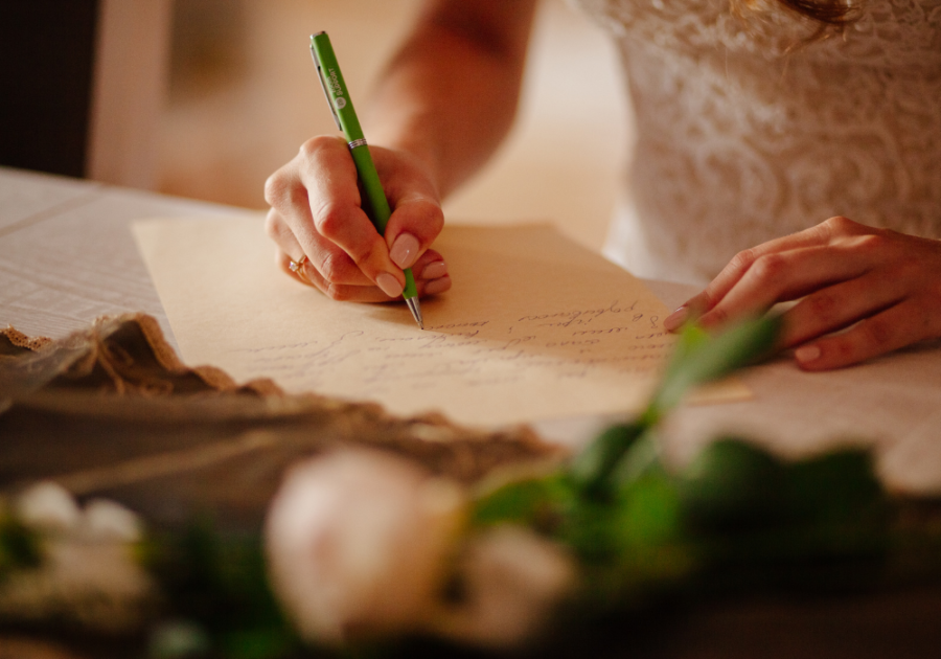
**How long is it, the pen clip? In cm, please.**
4.3

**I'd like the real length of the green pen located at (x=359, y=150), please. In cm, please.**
13.5

